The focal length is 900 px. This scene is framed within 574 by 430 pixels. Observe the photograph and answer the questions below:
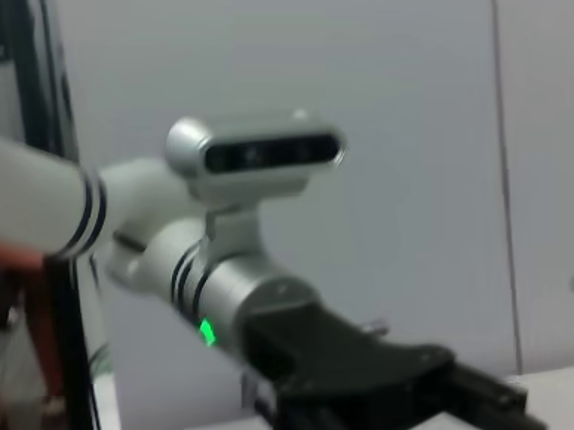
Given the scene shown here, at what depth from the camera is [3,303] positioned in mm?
2528

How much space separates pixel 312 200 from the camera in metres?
0.833

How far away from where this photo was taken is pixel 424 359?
444mm

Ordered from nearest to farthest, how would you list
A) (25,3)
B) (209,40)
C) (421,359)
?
(421,359) → (209,40) → (25,3)

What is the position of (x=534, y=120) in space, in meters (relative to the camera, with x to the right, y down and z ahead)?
(0.223, -0.086, 0.826)

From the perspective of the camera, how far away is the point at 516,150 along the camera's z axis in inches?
32.78

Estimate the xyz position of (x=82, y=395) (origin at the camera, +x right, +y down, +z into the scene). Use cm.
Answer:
(-28.3, 24.9, 124.8)

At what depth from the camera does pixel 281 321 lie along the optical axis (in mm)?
487

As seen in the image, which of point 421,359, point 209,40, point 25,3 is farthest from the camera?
point 25,3

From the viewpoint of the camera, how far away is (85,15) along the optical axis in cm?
77.9

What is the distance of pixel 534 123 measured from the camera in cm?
82.7

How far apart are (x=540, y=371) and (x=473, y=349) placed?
0.220 feet

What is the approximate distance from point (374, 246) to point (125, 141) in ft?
0.824

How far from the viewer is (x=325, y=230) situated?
841mm

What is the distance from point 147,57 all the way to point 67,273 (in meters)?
0.508

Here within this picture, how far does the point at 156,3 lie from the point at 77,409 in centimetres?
69.0

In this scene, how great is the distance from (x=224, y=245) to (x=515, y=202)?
39.9 centimetres

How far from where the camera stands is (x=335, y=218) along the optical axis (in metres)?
0.838

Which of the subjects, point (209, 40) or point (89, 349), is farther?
point (89, 349)

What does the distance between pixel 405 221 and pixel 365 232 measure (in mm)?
38

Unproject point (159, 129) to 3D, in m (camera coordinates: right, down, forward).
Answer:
(-0.116, -0.077, 0.808)

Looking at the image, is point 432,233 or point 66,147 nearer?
point 432,233

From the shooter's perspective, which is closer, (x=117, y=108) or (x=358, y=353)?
(x=358, y=353)
